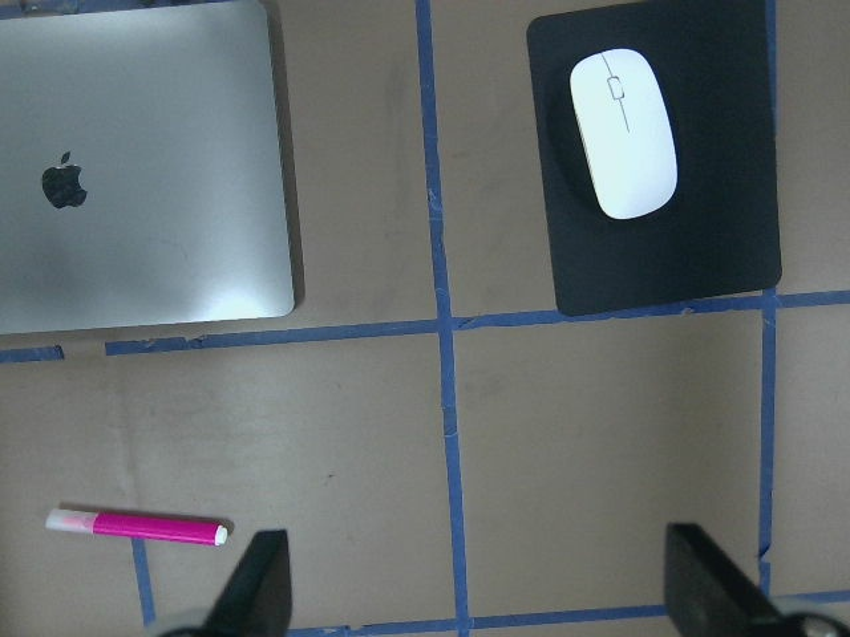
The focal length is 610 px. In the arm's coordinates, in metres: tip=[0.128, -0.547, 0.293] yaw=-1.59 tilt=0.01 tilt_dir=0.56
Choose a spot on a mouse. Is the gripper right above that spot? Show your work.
Mouse: pixel (623, 132)
Going straight down, the gripper lands at: (448, 364)
Gap right in the image ≈ 0.117 m
Gap up in the image ≈ 0.159 m
Image right, in the arm's axes = (cos(yaw), sin(yaw)) = (cos(-1.59), sin(-1.59)) = (-0.019, -1.000)
Image up, in the arm's axes = (-sin(yaw), cos(yaw)) = (1.000, -0.019)
Move = gap right × image right + gap up × image up = 0.117 × (-0.019, -1.000) + 0.159 × (1.000, -0.019) = (0.157, -0.120) m
Target = tip + move = (0.128, -0.547) + (0.157, -0.120) = (0.285, -0.667) m
Distance to move = √(0.157² + (-0.120)²) = 0.198 m
Lined up (within 0.02 m)? 0.198 ≥ 0.02, so no
